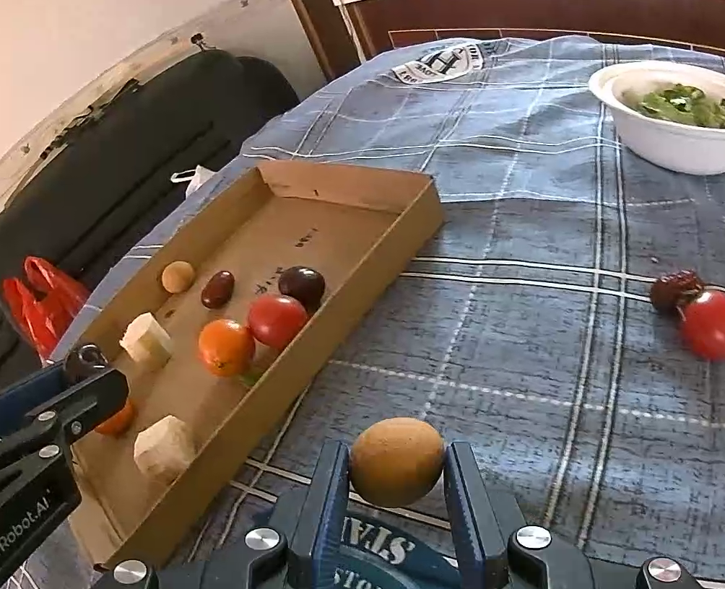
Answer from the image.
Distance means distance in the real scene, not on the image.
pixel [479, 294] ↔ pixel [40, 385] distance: 22.8 cm
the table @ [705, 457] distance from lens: 13.5 cm
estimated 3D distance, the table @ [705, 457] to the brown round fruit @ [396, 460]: 13.8 cm
